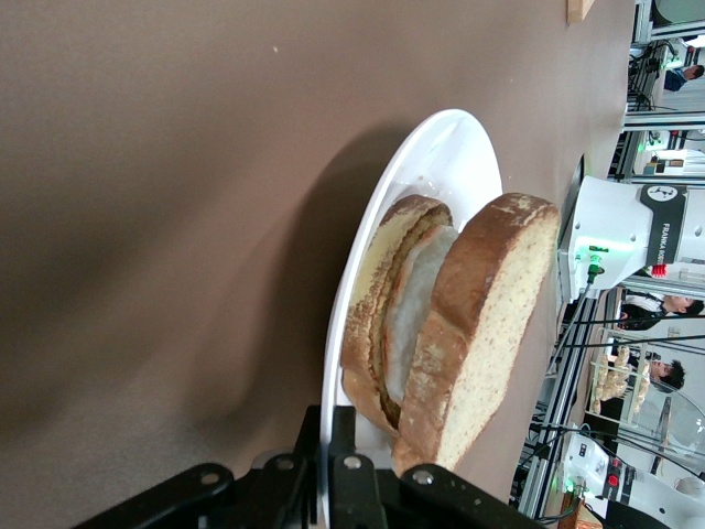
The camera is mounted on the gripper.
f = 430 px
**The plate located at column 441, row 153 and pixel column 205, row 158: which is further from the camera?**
the plate located at column 441, row 153

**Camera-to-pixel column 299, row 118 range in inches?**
around 6.5 inches

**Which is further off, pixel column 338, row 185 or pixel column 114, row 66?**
pixel column 338, row 185

